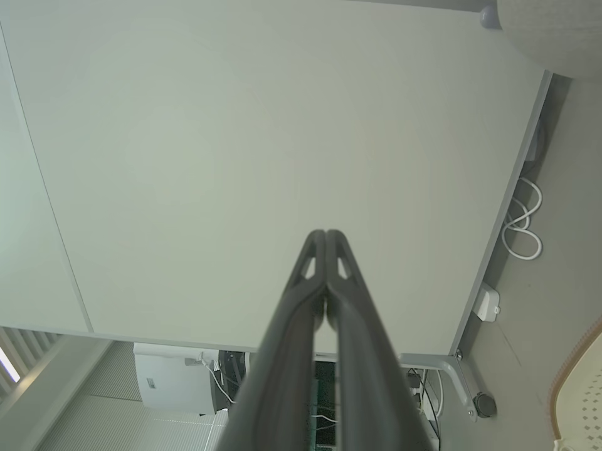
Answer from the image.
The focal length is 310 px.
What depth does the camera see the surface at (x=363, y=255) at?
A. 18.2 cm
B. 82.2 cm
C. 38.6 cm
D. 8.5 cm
B
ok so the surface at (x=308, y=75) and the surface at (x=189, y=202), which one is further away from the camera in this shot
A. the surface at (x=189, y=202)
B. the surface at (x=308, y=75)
A
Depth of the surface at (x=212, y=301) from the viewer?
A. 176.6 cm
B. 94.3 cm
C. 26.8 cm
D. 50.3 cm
B
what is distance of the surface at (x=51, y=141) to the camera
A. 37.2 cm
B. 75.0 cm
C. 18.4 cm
B
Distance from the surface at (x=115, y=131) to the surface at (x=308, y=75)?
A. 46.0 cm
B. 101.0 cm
A
